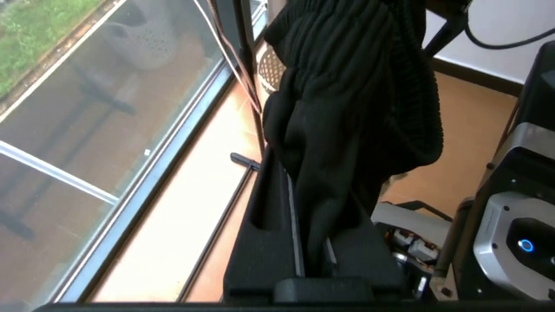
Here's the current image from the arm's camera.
<question>Could you check which is nearer to the camera, the spot at (210, 171) or the spot at (172, 90)?</question>
<answer>The spot at (172, 90).</answer>
<question>What is the direct line distance between the spot at (189, 187) and the spot at (18, 157)?</question>
<answer>About 0.71 m.</answer>
<question>Looking at this photo, what's the depth of the spot at (18, 157)?</question>
<answer>About 0.84 m.</answer>
<question>Camera-to-spot at (151, 180) range?</question>
<answer>About 1.40 m.</answer>
<question>How far apart, point to point, are the spot at (210, 171) and the spot at (163, 196)?</question>
<answer>About 0.26 m.</answer>
<question>What's the distance from my viewpoint to the spot at (189, 187)?</question>
<answer>About 1.44 m.</answer>
